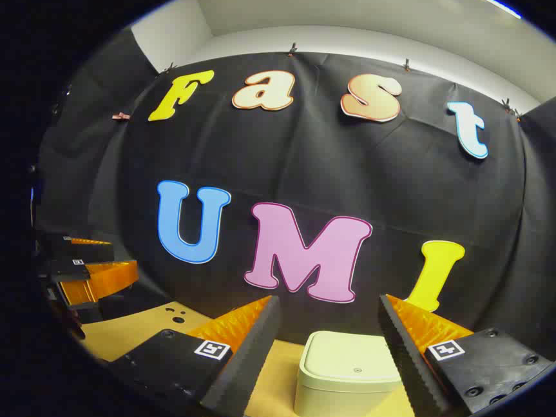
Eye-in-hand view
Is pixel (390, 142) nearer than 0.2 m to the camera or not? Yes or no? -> no
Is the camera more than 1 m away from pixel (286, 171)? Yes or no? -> no
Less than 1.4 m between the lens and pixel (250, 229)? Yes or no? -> yes
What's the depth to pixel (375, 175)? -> about 0.523 m
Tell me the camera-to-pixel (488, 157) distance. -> about 0.414 m
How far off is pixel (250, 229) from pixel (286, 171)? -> about 0.221 m
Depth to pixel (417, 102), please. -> about 0.500 m
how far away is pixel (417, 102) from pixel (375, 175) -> about 0.369 m
